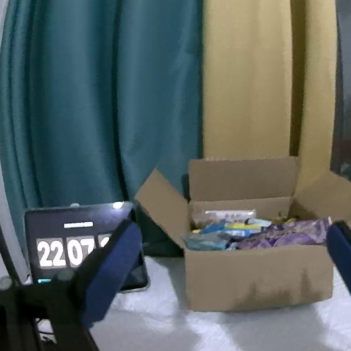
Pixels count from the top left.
3D dist the purple bag @ <285, 235> to pixel <282, 28>: 42.5 centimeters
sensor-to-clock @ <80, 247> distance: 45.0 centimeters
more distant: the purple bag @ <285, 235> or pixel <164, 187>: Pixel <164, 187>
